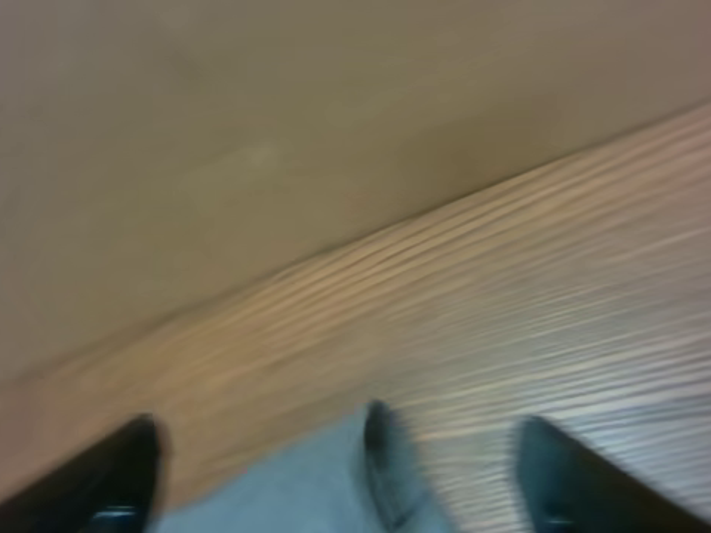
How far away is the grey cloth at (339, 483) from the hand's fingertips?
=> Distance is 8.4 inches.
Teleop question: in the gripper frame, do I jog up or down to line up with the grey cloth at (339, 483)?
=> Move the gripper down.
